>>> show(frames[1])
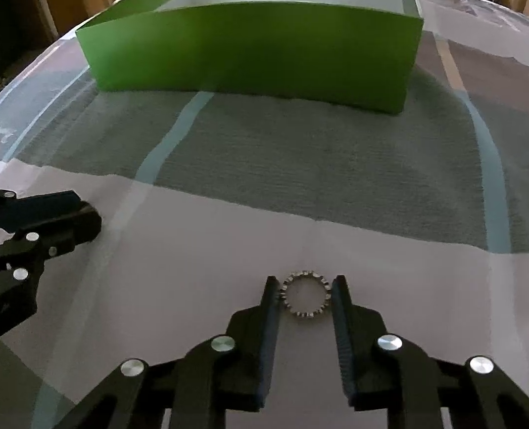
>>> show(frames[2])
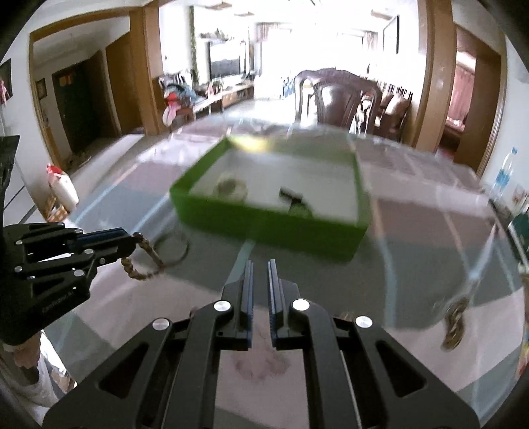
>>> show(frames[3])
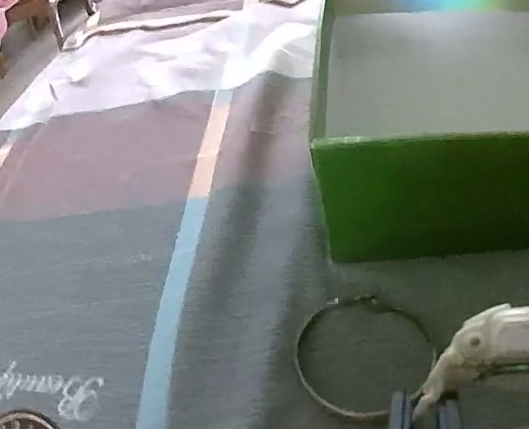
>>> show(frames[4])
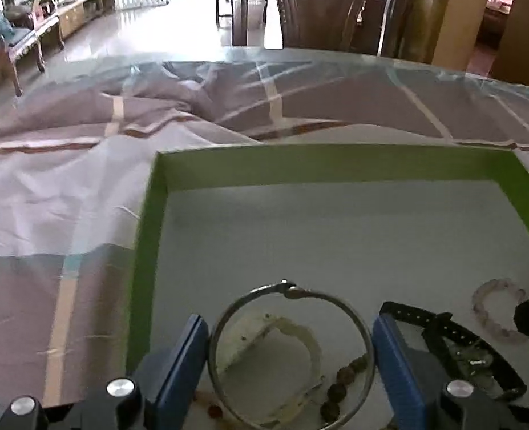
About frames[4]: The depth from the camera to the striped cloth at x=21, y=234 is 256 millimetres.
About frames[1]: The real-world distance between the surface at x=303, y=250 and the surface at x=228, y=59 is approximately 139 millimetres.
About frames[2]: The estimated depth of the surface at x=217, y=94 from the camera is 3258 millimetres.
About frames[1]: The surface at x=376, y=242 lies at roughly 137 millimetres from the camera.
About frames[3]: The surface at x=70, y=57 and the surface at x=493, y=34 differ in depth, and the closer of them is the surface at x=493, y=34.
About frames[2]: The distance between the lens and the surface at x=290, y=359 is 174 millimetres.
